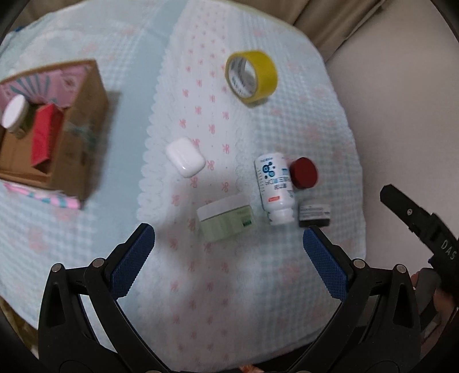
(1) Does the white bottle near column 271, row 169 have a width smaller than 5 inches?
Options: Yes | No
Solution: Yes
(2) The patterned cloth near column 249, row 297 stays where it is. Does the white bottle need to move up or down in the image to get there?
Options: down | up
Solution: down
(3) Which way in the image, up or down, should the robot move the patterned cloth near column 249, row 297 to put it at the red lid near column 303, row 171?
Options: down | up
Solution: up
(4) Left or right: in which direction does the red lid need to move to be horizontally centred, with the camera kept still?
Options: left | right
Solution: left
